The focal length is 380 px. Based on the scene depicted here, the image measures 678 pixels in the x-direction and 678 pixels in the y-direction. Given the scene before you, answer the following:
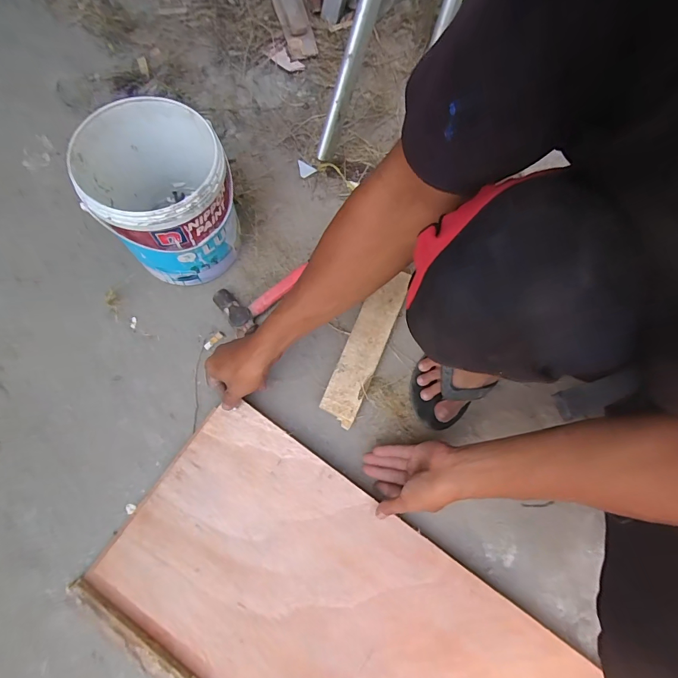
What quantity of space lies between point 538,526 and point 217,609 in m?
0.454

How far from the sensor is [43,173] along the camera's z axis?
0.619 m

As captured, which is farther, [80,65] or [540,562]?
[80,65]

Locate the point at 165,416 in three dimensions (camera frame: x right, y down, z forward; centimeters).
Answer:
(-25.7, 11.5, 57.0)

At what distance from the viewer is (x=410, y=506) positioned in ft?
1.543

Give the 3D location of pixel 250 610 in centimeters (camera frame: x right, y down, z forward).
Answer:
(-11.7, 35.8, 50.6)

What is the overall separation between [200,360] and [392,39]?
2.304 feet

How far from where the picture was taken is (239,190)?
2.124ft

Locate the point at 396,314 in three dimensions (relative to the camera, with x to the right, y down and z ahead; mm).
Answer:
(89, -37, 592)

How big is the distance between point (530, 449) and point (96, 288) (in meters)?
0.633

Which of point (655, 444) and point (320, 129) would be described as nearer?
point (655, 444)

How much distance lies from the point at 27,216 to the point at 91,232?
4.00 inches

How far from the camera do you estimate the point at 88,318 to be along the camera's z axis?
0.584 metres

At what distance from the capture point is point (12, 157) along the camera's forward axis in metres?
0.614

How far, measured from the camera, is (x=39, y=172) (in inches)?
24.33

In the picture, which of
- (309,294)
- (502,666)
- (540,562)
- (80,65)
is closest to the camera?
(309,294)

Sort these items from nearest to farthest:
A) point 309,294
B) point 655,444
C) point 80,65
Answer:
point 655,444 → point 309,294 → point 80,65

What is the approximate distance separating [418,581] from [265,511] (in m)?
0.225

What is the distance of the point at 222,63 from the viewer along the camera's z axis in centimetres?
70.7

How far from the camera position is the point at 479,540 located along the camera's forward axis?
21.69 inches

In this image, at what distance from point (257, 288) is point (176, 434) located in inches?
9.99

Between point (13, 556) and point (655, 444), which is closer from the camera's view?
point (655, 444)

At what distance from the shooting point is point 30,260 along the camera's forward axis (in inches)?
23.40
